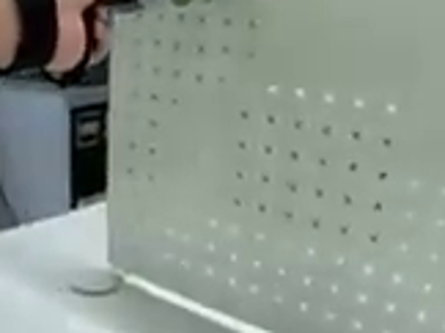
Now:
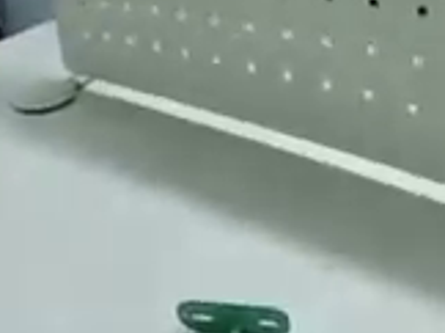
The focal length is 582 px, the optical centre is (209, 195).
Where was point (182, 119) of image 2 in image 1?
[198, 315]
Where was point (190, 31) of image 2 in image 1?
[214, 258]
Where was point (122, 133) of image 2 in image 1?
[156, 320]
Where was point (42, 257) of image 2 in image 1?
out of view
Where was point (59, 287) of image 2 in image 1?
out of view
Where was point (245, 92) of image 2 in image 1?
[247, 303]
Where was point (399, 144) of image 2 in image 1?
out of view
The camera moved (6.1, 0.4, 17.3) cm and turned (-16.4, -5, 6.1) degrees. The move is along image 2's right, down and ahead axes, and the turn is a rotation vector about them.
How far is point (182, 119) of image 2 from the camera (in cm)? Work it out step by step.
Match in image 1: (198, 315)
Lens distortion: small
With the camera's turn undone = (198, 315) rotated by (16.4, 5, -6.1) degrees = (253, 145)
Disparity in x = 253 - 182 = 71 px
Pixels from centre = 253 - 209 = 44 px
Depth = (focal length × move right - pixels from centre × move ahead) / disparity = (582 × 6.1 - 44 × 17.3) / 71 = (3550.2 - 761.2) / 71 = 2789 / 71 = 39.3 cm
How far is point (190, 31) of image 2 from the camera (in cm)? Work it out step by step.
Match in image 1: (214, 258)
Lens distortion: too large to triangulate
Estimated depth ≈ 35.8 cm
